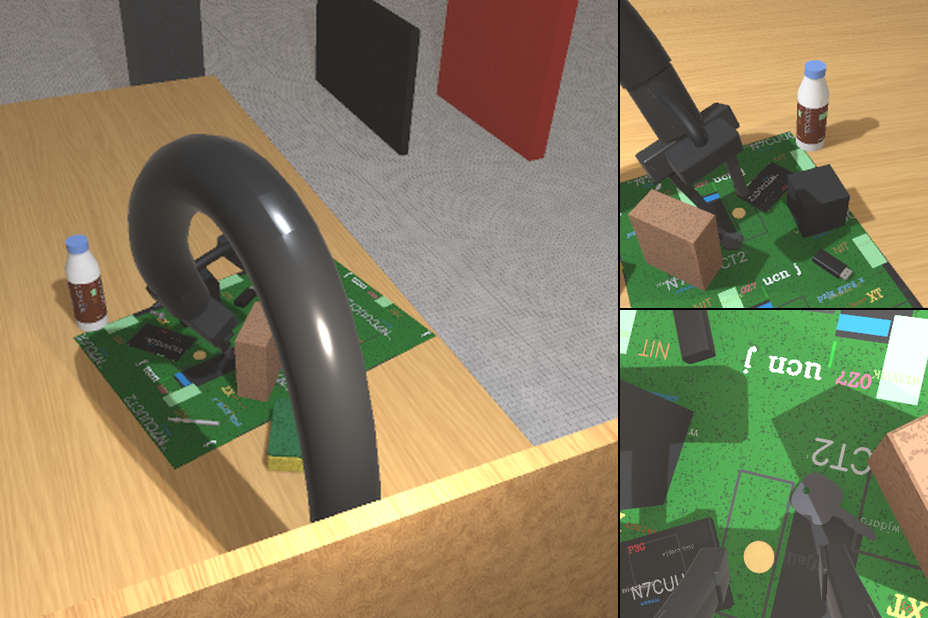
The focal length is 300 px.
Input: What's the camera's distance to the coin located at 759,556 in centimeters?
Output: approx. 17.0 centimeters
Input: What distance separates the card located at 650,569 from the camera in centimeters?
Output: approx. 18.8 centimeters
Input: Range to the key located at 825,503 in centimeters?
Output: approx. 16.0 centimeters
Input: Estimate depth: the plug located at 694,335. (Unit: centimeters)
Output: approx. 17.9 centimeters
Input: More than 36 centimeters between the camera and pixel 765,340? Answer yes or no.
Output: no
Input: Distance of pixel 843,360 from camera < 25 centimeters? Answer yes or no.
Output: yes
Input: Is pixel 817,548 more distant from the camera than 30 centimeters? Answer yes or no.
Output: no
